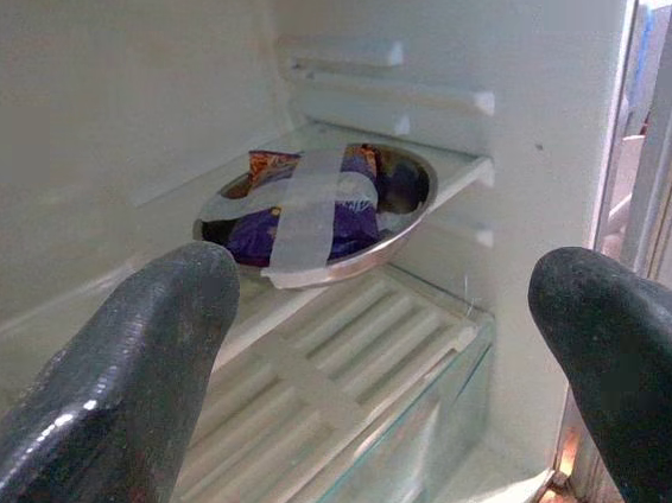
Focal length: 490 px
Estimate the distance from the camera to the point at x=537, y=500. (Unit: m) Roughly is fine. -> 0.57
Of the two, the point at x=609, y=1 and the point at x=558, y=141, which is closest to the camera? -> point at x=609, y=1
If you stretched a string from the point at x=609, y=1 straight to the point at x=537, y=500, how long would it be in m? Roughly is fine. -> 0.54
Which is farther from the spot the photo was taken from, the point at x=157, y=299 or the point at x=579, y=207? -> point at x=579, y=207
Say the depth of the point at x=664, y=99. (Unit: m) Roughly is fine. -> 0.28
Check: the point at x=657, y=145 nearer than 0.1 meters to camera? -> Nope
